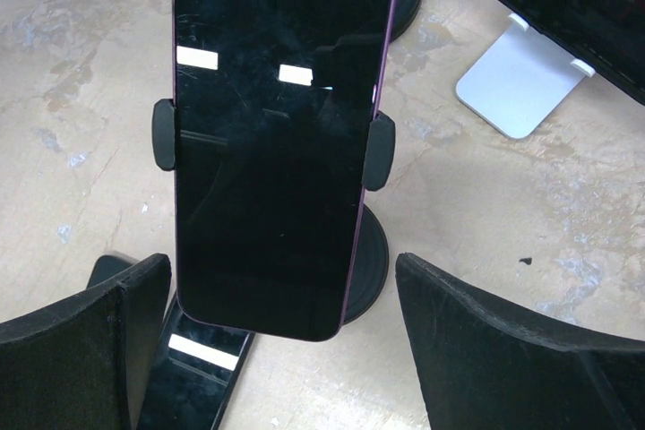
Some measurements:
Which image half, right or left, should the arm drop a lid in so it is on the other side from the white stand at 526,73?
left

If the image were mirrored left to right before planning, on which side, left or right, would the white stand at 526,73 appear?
left

